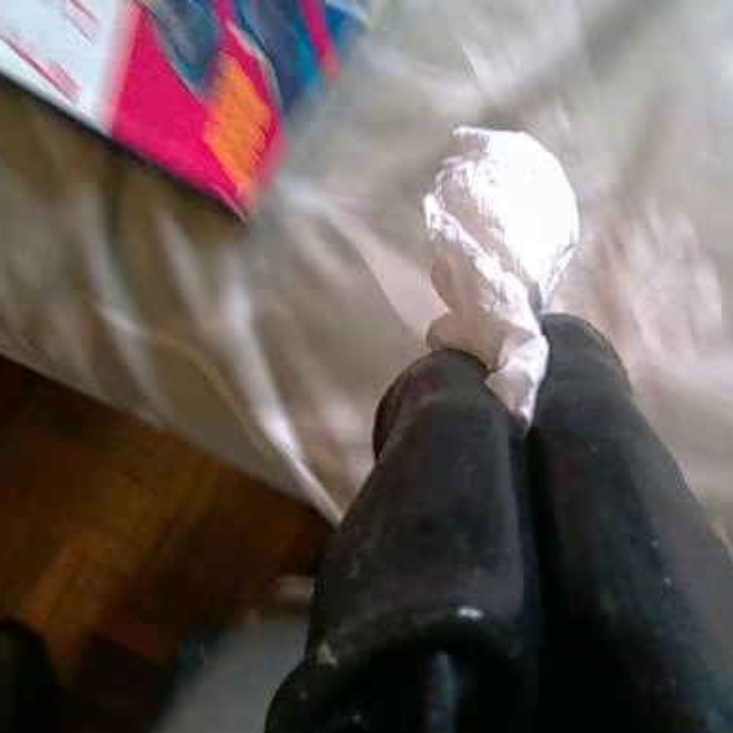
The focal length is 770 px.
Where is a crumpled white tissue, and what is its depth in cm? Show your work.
Location: (501, 238)
Opposite edges: (433, 255), (555, 285)
Apparent span = sqrt((555 - 433)**2 + (285 - 255)**2) = 126 px
Physical span ~ 1.5 cm
Distance from the camera = focal length * physical span / apparent span = 770 * 1.5 / 126 = 9.2 cm
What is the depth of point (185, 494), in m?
0.803
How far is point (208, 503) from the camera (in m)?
0.803
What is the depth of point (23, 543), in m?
0.807
